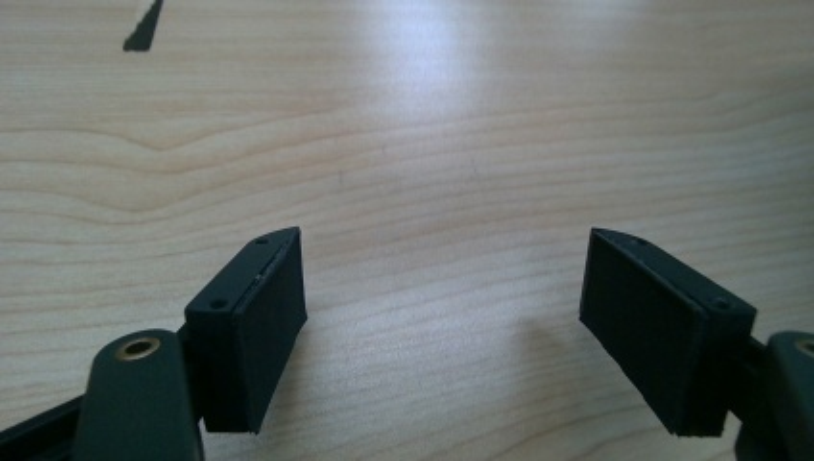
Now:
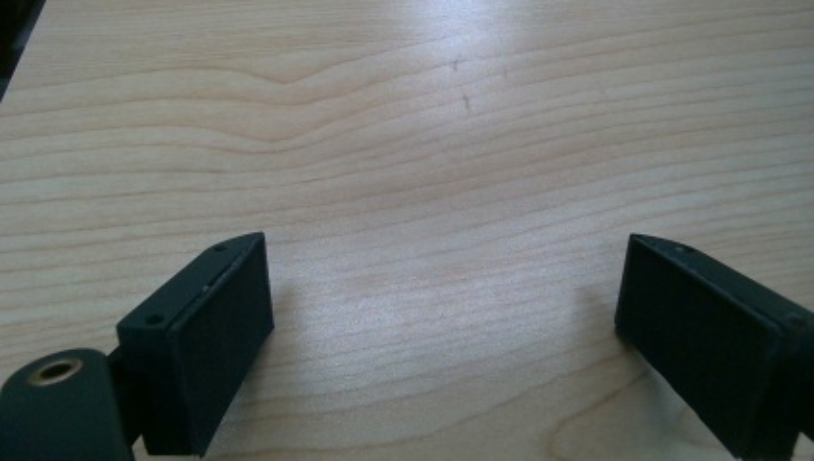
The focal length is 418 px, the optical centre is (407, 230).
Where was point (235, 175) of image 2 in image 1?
[89, 246]
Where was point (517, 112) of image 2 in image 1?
[390, 188]
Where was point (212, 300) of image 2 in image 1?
on the gripper
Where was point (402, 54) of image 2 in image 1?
[286, 125]
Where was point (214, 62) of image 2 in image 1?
[91, 124]
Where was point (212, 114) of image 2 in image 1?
[77, 179]
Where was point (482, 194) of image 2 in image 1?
[343, 272]
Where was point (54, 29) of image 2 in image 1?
out of view
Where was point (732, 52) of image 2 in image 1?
[598, 137]
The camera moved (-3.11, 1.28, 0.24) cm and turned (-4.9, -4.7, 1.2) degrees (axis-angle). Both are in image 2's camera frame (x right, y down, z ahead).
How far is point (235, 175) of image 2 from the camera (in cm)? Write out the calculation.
In image 1: (89, 246)
Lens distortion: small
Without the rotation = (89, 246) rotated by (4.9, 4.7, -1.2) degrees = (140, 216)
Disparity in x = 140 - 235 = -95 px
Pixels from centre = 140 - 407 = -267 px
Depth = (focal length · move right - pixels from centre · move ahead) / disparity = (418 · (-3.11) - (-267) · 0.24) / (-95) = (-1299.98 - (-64.08)) / (-95) = -1235.9 / (-95) = 13.0 cm
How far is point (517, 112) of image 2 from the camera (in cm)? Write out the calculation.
In image 1: (390, 188)
Lens distortion: small
Without the rotation = (390, 188) rotated by (4.9, 4.7, -1.2) degrees = (423, 151)
Disparity in x = 423 - 517 = -94 px
Pixels from centre = 423 - 407 = 16 px
Depth = (focal length · move right - pixels from centre · move ahead) / disparity = (418 · (-3.11) - 16 · 0.24) / (-94) = (-1299.98 - 3.84) / (-94) = -1303.82 / (-94) = 13.9 cm
